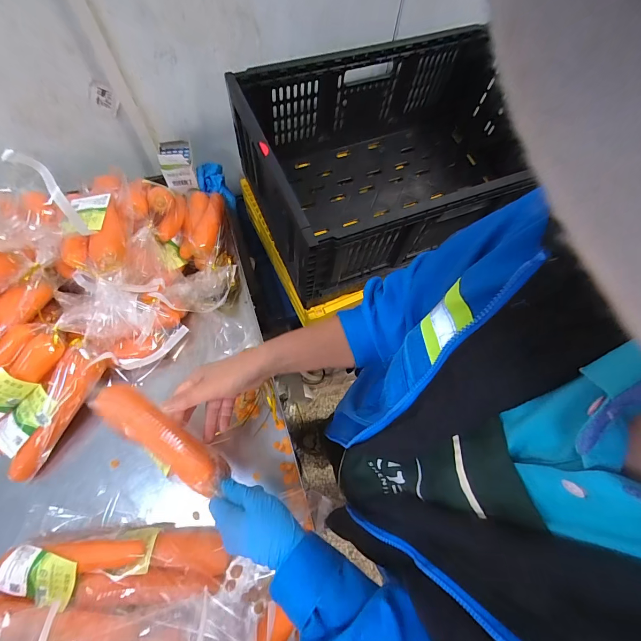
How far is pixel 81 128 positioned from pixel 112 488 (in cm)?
68.6

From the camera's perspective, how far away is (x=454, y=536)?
0.823 ft

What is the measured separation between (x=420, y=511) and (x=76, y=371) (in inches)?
19.35

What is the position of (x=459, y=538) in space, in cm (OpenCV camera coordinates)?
(10.3, 16.2, 24.6)

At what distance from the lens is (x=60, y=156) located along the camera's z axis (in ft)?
2.315

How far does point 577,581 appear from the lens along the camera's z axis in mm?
175

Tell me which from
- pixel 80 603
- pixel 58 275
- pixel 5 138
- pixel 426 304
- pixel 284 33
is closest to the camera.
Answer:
pixel 426 304

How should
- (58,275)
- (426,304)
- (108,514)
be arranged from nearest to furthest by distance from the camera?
1. (426,304)
2. (108,514)
3. (58,275)

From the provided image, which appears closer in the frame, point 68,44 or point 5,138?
point 68,44

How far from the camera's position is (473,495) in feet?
0.795

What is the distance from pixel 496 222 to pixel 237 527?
0.392 meters

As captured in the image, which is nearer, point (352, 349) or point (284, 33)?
point (352, 349)

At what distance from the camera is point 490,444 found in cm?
23.5

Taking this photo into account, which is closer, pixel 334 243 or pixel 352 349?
pixel 352 349

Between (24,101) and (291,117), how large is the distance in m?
0.489

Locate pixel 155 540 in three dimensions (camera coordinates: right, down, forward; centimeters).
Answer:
(-21.8, 29.1, 43.8)

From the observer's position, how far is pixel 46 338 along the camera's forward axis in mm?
485

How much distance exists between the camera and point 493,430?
0.767 feet

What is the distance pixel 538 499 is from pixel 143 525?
0.505 meters

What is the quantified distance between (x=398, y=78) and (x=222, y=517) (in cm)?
85.5

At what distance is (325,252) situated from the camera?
0.503 m

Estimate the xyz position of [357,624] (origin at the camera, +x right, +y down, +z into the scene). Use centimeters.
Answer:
(3.3, 27.4, 29.8)

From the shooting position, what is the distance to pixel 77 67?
579 millimetres
